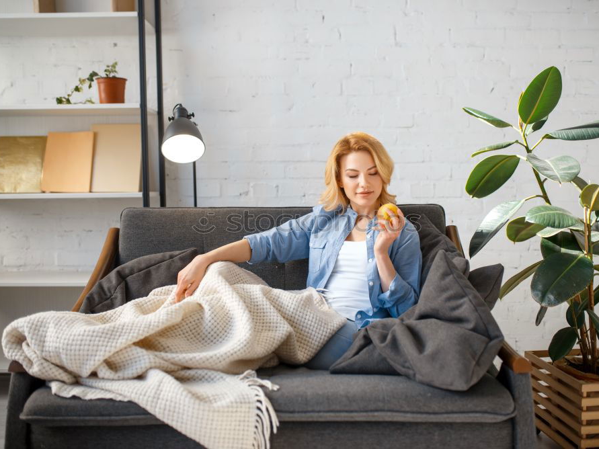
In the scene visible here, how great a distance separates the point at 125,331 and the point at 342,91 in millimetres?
1899

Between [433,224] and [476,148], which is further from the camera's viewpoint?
[476,148]

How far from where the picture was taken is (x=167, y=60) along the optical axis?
2.88 meters

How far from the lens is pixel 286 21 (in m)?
2.84

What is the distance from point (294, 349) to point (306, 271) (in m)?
0.54

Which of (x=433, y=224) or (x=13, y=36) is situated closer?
(x=433, y=224)

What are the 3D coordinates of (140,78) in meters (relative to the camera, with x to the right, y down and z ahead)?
(-0.76, -0.70, 2.59)

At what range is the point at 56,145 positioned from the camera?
2873 millimetres

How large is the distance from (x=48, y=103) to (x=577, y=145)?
109 inches

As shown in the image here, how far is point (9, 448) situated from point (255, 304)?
0.73m

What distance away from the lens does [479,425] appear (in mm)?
1376

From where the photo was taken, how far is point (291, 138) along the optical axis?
2.90 meters

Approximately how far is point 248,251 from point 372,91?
1.35m

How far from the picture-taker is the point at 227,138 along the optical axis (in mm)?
2890

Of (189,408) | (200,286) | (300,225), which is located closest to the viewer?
(189,408)

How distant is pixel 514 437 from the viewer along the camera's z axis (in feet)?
4.55

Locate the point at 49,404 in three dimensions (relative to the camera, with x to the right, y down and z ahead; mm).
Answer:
(-618, 444, 1345)

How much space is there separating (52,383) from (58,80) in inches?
80.5

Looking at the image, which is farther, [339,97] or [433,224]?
[339,97]

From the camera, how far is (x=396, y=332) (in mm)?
1477

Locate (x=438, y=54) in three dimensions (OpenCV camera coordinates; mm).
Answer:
(735, -897, 2848)

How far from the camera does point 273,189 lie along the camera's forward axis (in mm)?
2910

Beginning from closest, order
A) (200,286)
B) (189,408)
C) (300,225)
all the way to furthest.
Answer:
(189,408) → (200,286) → (300,225)
